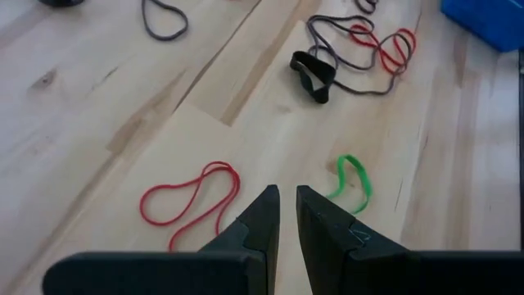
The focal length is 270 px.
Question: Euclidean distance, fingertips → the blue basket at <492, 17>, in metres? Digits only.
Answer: 0.436

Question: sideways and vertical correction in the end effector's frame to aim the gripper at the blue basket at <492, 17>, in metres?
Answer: 0.298 to the right / 0.102 up

